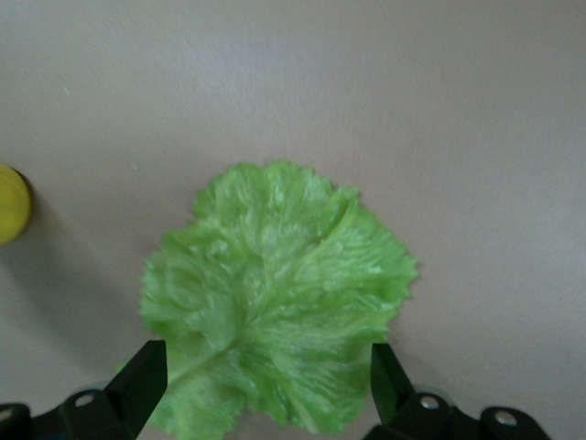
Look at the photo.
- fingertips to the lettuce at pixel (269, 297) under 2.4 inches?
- Yes.
